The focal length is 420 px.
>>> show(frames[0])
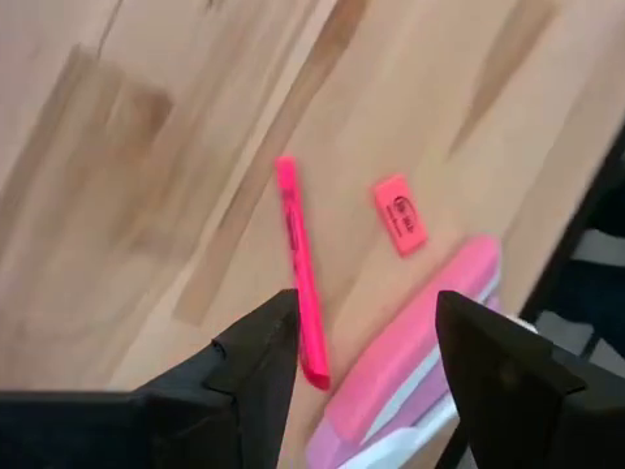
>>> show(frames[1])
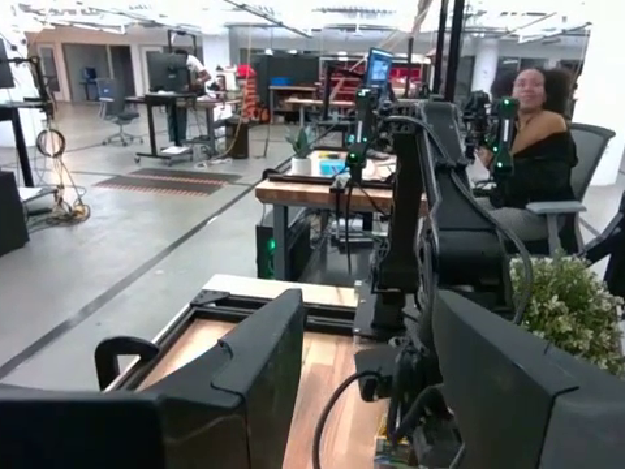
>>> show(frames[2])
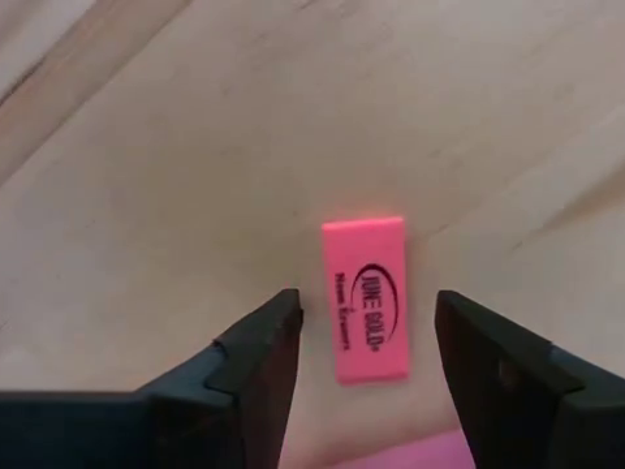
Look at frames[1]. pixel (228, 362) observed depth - 6.7 centimetres
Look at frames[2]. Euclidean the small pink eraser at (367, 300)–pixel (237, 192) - 4.2 centimetres
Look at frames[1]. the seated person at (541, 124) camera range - 196.7 centimetres
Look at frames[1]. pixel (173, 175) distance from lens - 541.8 centimetres
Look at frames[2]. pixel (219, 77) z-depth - 9.5 centimetres
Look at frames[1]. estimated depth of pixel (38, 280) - 286.5 centimetres
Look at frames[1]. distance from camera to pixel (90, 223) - 388.0 centimetres
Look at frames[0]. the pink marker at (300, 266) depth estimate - 23.7 centimetres
